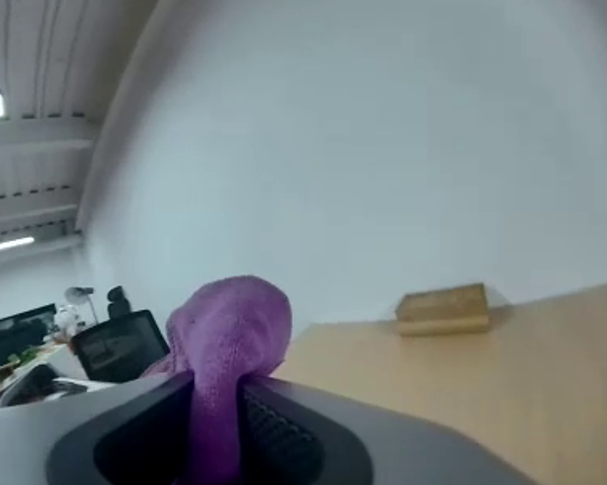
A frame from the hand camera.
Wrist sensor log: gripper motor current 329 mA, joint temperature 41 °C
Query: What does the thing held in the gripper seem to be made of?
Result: It seems to be made of soft, fuzzy fabric, like a towel.
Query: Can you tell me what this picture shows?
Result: A gripper holds a bunched-up purple cloth near a light wooden tabletop with a brown block-like object on it, with a white wall behind and office equipment off to the left.
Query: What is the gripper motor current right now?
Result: The gripper motor current is 329 mA.
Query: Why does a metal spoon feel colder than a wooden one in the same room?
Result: Metal conducts heat away from your hand faster than wood does, so it feels colder.
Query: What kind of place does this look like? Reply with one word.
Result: Office
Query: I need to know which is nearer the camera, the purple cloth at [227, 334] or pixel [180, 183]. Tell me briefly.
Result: Pretty sure it's the purple cloth at [227, 334].
